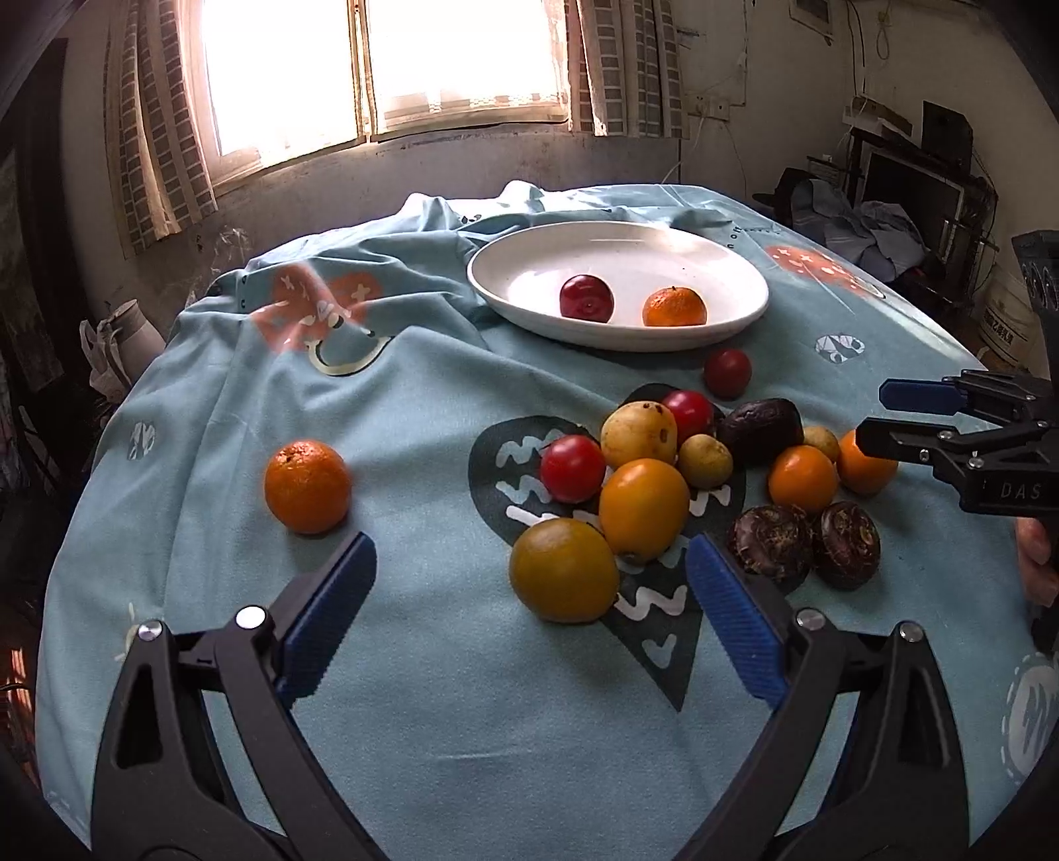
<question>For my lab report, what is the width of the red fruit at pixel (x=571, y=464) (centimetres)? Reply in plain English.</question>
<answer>It's about 3.0 centimeters across.</answer>
